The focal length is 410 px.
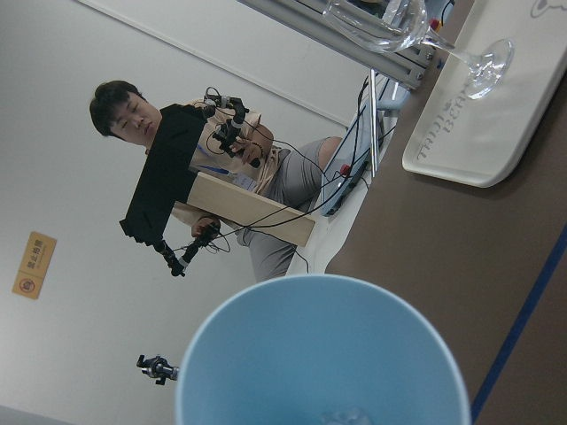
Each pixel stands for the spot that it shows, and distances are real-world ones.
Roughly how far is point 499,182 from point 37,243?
2.668 meters

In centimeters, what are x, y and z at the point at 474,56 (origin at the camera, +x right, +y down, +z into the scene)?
(21.4, -17.7, 46.0)

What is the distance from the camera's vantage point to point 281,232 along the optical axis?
1278 millimetres

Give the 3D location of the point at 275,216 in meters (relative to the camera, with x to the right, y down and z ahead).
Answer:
(-0.023, 0.007, 1.270)

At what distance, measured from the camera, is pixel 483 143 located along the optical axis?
0.418 meters

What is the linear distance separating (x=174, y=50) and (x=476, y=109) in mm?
2274

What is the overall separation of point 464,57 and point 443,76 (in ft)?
0.303

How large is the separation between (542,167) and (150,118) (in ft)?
4.717

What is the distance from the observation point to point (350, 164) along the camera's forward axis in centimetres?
108.6

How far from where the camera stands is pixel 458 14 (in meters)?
0.595

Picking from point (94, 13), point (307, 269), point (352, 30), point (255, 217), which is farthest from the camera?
point (94, 13)

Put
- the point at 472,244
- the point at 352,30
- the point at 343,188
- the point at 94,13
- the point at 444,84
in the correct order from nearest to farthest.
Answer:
the point at 472,244 → the point at 352,30 → the point at 444,84 → the point at 343,188 → the point at 94,13

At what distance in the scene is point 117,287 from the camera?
254.8 cm

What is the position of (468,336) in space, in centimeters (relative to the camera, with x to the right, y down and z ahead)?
(15.4, 10.3, 34.3)

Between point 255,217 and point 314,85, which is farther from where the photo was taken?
point 314,85

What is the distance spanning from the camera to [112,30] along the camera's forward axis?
91.95 inches

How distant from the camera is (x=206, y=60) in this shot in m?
2.414

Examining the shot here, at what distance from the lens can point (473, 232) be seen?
0.385 metres

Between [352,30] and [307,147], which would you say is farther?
[307,147]

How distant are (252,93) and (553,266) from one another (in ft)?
7.725

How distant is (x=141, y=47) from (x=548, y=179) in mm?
2471

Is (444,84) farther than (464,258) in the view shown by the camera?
Yes

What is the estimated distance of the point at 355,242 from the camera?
0.642m
